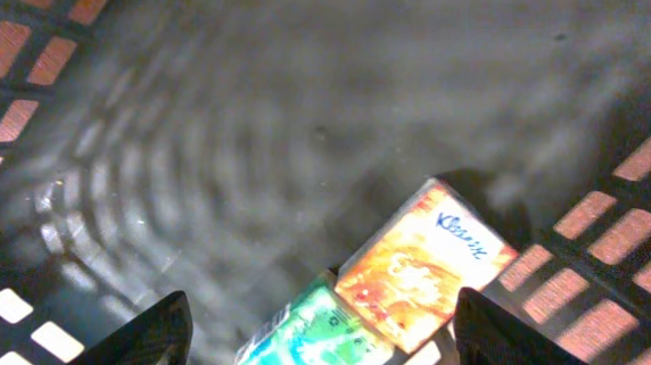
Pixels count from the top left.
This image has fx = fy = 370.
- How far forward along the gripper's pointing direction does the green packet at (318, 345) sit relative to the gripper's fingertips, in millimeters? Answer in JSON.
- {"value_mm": 63}
